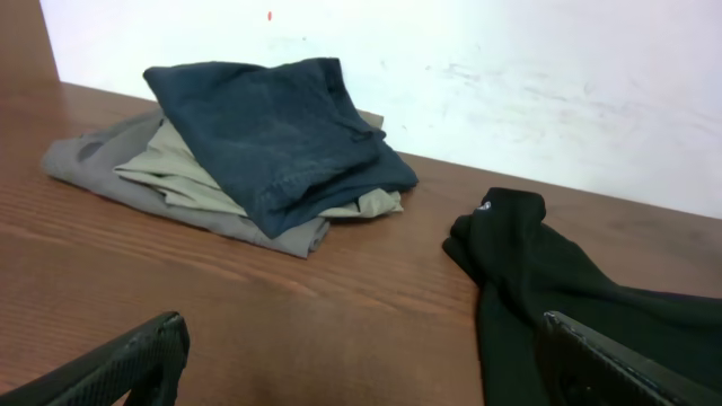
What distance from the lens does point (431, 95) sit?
1.796 feet

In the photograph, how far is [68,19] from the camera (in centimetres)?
54.6

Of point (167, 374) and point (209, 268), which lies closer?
point (167, 374)

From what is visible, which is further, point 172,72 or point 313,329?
point 172,72

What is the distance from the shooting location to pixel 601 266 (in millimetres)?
435

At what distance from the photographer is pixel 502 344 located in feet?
0.997

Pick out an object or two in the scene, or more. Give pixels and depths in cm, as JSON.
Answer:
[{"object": "garment", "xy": [542, 271], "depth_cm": 33.7}, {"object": "white wall", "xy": [509, 68], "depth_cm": 51.6}]

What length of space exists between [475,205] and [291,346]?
0.326 metres

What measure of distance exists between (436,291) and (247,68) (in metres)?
0.373

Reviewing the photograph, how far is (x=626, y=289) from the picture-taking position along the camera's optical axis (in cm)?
39.9

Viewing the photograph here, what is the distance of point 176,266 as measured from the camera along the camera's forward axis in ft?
1.034

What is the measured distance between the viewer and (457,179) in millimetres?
561

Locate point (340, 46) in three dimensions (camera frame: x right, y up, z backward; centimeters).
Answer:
(-3.4, 22.5, -52.3)

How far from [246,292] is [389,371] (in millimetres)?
133

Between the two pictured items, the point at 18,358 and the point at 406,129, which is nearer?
the point at 18,358

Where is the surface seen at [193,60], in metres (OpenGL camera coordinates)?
(-0.261, 0.220, -0.556)

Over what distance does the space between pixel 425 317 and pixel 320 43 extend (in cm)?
40.3

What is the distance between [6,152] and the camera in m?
0.410
